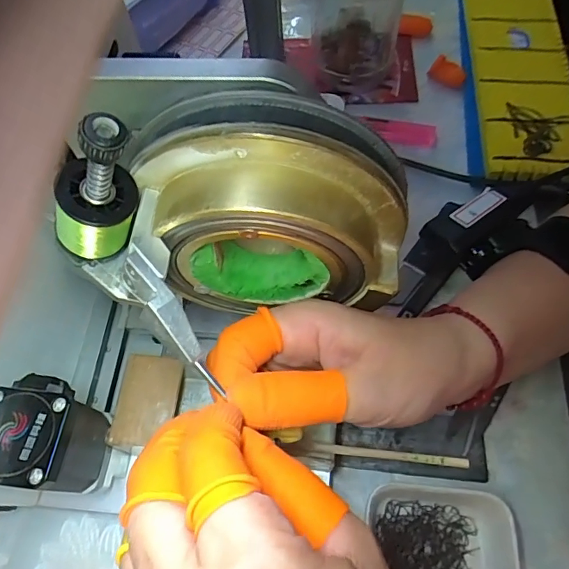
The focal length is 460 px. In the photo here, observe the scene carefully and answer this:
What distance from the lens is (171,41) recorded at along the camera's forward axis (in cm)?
47.5

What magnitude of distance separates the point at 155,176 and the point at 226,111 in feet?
0.12

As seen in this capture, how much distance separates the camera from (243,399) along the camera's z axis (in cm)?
16.6

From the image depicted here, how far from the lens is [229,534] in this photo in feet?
0.36

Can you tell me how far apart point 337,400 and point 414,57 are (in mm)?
396

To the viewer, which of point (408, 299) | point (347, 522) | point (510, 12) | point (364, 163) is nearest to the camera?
point (347, 522)

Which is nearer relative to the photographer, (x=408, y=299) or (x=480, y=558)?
(x=480, y=558)

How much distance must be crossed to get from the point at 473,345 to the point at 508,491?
0.467 ft

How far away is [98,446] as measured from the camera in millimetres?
248

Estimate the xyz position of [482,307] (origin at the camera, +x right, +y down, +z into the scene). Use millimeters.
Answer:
(94, 11, 220)

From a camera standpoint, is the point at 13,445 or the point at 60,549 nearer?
the point at 13,445

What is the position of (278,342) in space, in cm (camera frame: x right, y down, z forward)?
(-0.2, 2.3, 18.6)

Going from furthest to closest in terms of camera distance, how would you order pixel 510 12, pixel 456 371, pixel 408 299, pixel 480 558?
pixel 510 12, pixel 408 299, pixel 480 558, pixel 456 371

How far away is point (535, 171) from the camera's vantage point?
1.179 ft

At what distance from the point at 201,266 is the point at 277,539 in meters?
0.12

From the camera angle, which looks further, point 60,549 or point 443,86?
point 443,86

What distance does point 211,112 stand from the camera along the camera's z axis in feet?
0.55

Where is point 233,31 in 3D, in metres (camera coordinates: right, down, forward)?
(-0.053, -0.265, 0.483)

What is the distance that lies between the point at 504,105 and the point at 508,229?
0.531 feet

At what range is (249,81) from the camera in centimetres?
16.0

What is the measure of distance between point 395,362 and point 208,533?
0.311ft

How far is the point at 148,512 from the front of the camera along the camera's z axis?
120 millimetres

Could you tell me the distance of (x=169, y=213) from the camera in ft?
0.55
